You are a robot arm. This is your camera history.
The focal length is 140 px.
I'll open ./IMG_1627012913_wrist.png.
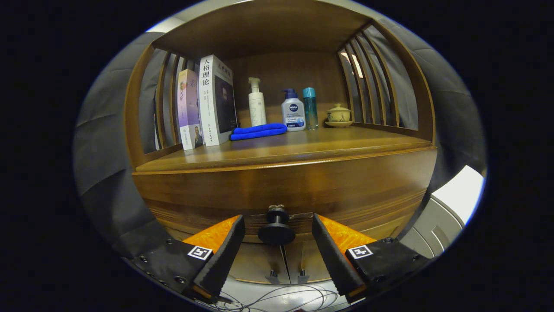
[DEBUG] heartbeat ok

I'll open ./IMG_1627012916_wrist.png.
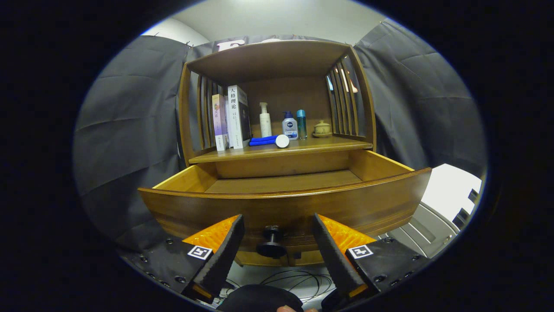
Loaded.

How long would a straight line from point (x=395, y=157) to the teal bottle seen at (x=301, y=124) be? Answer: 773 millimetres
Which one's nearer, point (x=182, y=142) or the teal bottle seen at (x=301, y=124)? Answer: point (x=182, y=142)
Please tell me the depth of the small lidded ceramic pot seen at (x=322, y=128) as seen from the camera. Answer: 572 millimetres
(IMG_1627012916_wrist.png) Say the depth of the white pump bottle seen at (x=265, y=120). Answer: 568 millimetres
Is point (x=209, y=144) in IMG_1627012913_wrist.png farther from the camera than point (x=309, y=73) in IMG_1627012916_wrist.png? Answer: no
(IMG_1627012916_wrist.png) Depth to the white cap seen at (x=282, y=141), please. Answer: 379 millimetres
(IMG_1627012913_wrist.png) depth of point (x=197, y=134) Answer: 305 millimetres
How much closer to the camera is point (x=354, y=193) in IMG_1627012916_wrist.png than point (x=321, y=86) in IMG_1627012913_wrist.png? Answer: 288 millimetres
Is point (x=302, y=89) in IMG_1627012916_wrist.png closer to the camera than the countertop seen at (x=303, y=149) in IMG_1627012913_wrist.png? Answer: no
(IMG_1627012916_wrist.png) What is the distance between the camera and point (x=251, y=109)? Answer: 656 millimetres
